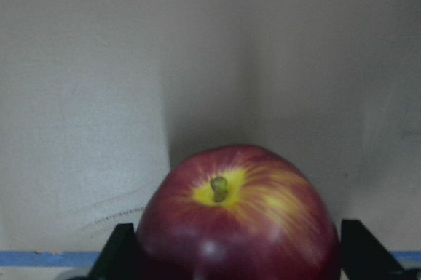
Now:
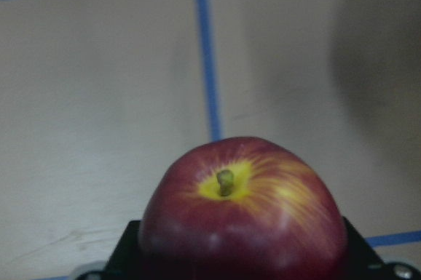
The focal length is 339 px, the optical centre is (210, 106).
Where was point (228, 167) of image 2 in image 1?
moved
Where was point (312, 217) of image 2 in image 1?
moved
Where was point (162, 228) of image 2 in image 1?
moved
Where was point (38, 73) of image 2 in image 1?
out of view
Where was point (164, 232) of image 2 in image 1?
moved
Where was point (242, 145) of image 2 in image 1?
moved
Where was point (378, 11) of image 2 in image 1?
out of view
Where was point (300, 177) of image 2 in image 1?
moved
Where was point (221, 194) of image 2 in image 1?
moved
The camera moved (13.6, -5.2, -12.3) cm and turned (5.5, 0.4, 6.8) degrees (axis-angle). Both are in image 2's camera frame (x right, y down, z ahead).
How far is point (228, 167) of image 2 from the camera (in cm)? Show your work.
Match in image 1: it moved, so can't triangulate
Estimated depth: about 14.2 cm
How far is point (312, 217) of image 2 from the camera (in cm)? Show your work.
Match in image 1: it moved, so can't triangulate
Estimated depth: about 12.5 cm
